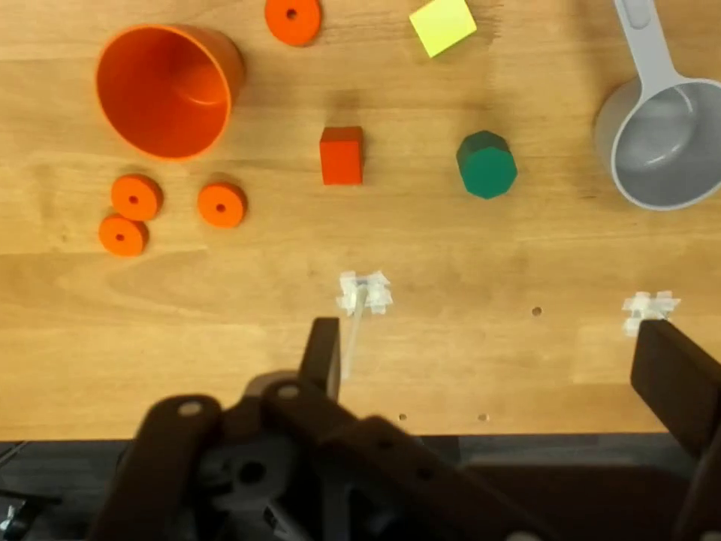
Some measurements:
### Find the real distance, not the image one, between the yellow block at 442,26 and the green block at 489,166. Roughly is fine.
Roughly 95 millimetres in a straight line.

### Which would the camera see as farther away: point 297,34 or point 372,321?
I'd go with point 372,321.

### Checking: how far is the green block at 489,166 from my camera right now? Roughly is fine.
378 millimetres.

### I'd like the distance from the camera to point 383,119. Roughly is fine.
Around 406 millimetres.

### Need to know if the yellow block at 442,26 is further from the camera than point 357,288.
No.

